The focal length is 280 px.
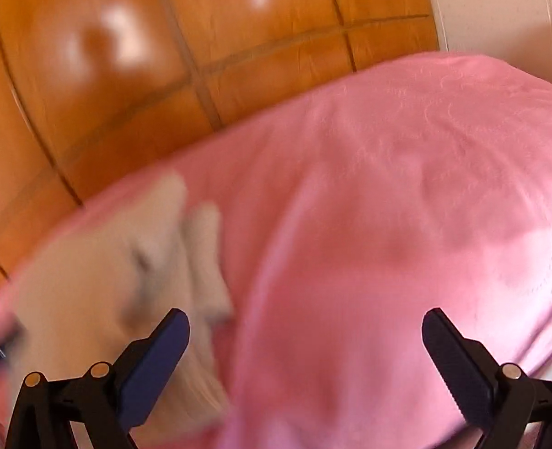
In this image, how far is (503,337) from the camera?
12.5 centimetres

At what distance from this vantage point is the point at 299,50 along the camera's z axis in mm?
600

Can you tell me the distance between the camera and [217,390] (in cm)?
15.4

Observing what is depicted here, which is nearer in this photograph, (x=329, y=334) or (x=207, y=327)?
(x=329, y=334)

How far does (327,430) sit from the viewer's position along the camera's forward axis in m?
0.126

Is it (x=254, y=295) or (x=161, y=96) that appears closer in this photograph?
(x=254, y=295)

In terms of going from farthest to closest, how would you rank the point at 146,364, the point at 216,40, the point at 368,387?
the point at 216,40
the point at 368,387
the point at 146,364

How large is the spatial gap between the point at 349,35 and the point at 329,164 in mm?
550

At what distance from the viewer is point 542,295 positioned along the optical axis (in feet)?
0.425

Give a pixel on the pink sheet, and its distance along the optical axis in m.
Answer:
[419,211], 0.213 m

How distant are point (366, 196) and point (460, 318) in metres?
0.140

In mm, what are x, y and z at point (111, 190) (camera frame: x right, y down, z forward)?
(-406, -86, 605)

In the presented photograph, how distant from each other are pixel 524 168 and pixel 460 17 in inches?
29.82

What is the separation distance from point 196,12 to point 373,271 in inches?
24.99

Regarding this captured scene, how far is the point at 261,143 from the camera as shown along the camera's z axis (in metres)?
0.446

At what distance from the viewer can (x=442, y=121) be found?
0.311 m

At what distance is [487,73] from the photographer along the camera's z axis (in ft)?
1.295

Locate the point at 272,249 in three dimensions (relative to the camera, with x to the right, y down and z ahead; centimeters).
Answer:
(-0.3, 2.0, 22.8)
